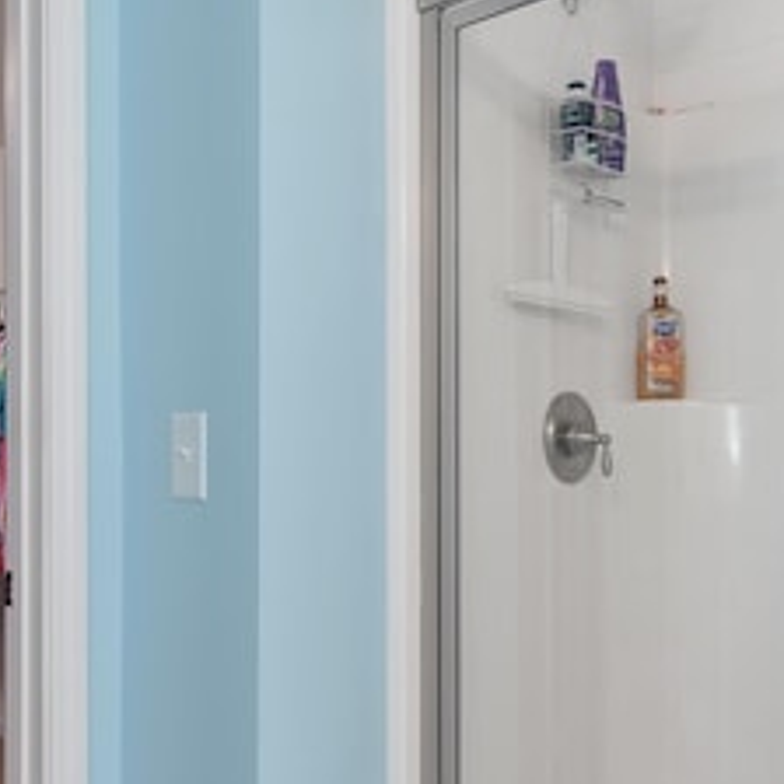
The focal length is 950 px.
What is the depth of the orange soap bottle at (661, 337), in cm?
202.9
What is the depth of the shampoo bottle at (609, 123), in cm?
188.8
